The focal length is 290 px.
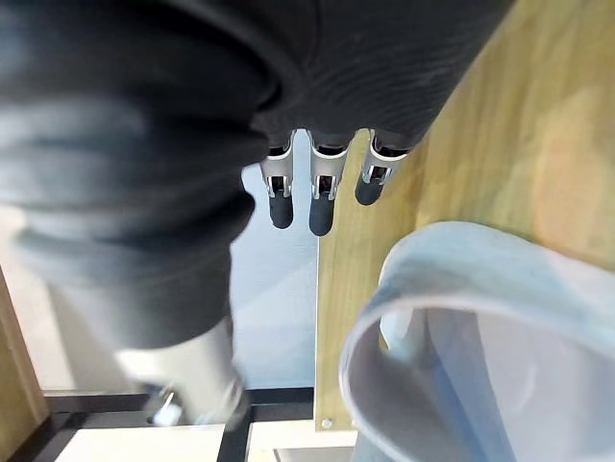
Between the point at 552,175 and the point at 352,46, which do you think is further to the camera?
the point at 552,175

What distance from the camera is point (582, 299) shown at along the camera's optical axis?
69mm

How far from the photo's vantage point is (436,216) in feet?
0.538

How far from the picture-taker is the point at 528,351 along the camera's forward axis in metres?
0.096

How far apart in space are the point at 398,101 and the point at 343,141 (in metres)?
0.033

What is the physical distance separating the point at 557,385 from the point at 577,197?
70 mm

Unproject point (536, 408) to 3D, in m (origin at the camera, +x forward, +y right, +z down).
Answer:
(0.094, 0.079, 0.054)

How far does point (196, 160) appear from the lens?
0.045 metres

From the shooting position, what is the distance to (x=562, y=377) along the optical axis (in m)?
0.086

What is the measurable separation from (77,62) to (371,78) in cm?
4.9

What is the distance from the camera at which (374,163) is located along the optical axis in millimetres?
123

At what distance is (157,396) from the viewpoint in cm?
6.6

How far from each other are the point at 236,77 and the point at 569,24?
121 millimetres

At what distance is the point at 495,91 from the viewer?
0.119 meters

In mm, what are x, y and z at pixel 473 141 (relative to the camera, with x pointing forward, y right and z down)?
(133, 81, -48)

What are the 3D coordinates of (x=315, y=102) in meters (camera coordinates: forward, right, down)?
(0.063, 0.004, -0.031)

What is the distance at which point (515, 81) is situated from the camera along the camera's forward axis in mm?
112

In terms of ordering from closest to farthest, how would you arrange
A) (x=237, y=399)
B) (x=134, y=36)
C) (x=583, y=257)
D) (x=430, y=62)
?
1. (x=134, y=36)
2. (x=430, y=62)
3. (x=237, y=399)
4. (x=583, y=257)

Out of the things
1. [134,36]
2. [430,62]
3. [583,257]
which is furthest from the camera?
[583,257]

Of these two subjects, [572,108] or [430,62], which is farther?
[572,108]

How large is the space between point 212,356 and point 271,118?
55mm

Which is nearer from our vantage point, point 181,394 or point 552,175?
point 181,394

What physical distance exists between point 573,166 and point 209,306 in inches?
5.40
